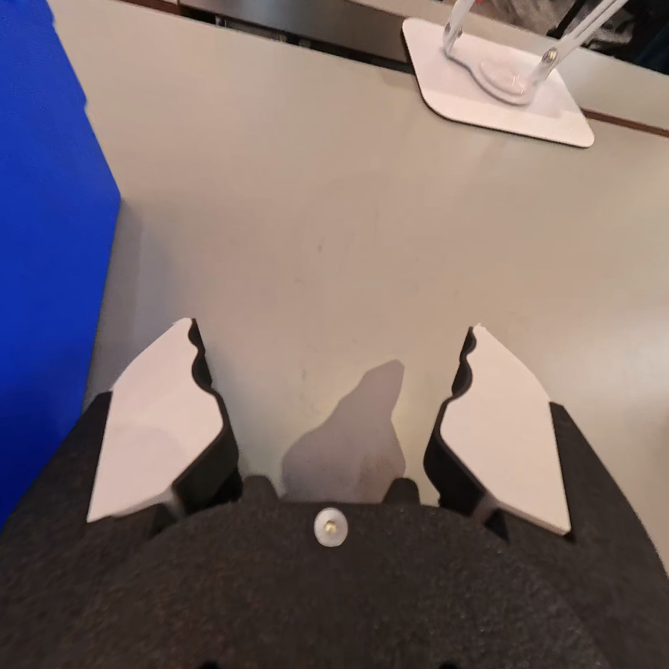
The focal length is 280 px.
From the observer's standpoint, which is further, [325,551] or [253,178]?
[253,178]

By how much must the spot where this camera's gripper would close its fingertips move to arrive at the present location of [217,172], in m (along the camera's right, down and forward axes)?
(-0.079, -0.101, 0.048)

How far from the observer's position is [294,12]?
10.99 inches

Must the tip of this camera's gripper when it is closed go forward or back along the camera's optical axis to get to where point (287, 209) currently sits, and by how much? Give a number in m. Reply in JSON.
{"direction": "forward", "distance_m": 0.051}

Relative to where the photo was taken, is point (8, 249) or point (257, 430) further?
point (257, 430)

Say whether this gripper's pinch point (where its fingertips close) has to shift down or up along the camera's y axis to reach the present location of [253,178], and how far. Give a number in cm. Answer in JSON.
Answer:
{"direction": "up", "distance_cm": 10.0}

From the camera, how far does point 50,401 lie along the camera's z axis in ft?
0.33

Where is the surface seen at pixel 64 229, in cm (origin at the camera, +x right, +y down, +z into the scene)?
(-10.5, -4.1, 10.9)

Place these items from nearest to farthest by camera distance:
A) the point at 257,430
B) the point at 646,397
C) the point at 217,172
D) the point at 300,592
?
the point at 300,592
the point at 257,430
the point at 217,172
the point at 646,397

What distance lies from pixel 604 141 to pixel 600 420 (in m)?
0.36

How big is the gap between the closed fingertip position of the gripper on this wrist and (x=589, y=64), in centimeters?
60.4

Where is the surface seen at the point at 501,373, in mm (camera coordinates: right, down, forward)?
(54, 13, 91)

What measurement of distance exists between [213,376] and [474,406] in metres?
0.12

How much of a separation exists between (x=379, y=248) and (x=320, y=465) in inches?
5.76

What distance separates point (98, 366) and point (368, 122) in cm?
27.3

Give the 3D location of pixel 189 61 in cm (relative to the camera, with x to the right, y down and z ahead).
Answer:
(-11.4, -21.5, 22.1)

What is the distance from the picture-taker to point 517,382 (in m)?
0.09

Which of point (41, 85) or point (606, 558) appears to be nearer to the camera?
point (606, 558)

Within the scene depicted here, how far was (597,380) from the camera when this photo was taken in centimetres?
20.7

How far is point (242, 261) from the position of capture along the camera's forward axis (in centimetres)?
17.3

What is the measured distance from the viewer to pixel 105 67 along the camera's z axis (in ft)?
0.65

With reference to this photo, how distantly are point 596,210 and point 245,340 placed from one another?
363 mm

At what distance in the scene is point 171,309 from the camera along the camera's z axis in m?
0.15

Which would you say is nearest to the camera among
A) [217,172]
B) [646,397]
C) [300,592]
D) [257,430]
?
[300,592]

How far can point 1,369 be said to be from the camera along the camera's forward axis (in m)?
0.08

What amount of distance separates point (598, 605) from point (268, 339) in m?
0.15

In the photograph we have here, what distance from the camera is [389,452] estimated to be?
0.505 ft
